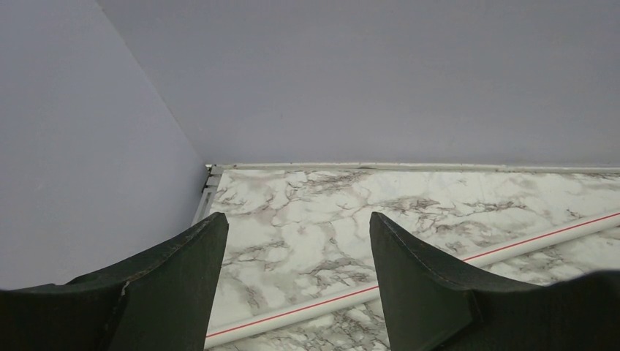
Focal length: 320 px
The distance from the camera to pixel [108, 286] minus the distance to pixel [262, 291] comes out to -45.2 cm.
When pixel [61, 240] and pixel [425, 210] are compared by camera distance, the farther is pixel [425, 210].
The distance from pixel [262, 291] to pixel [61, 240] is 28.5 cm.
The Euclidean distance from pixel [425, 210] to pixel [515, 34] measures 29.6 cm.
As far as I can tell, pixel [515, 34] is 40.1 cm from the camera.
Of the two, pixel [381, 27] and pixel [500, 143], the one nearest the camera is pixel [381, 27].
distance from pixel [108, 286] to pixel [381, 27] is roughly 43.7 cm
